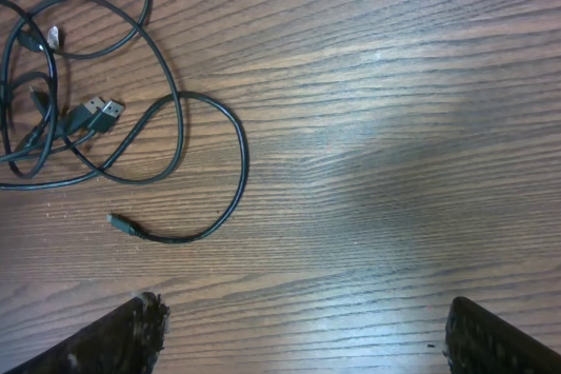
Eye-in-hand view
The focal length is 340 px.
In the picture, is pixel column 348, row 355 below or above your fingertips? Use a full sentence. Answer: In the picture, pixel column 348, row 355 is below the fingertips.
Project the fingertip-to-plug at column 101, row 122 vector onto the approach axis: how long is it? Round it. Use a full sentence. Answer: Moving straight along its axis, the tool tip reaches the level of the plug at column 101, row 122 after 8 inches.
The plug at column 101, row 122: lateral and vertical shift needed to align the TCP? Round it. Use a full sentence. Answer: In its own frame, the gripper should go toward the plug at column 101, row 122 by 7 inches to the left and 0 inches up.
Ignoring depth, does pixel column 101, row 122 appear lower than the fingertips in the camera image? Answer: No.
